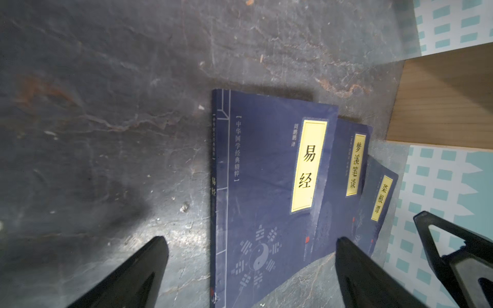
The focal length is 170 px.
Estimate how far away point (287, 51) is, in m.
0.169
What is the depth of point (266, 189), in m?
0.159
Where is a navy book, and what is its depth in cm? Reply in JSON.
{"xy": [273, 135], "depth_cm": 15.4}
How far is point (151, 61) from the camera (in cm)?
10.0
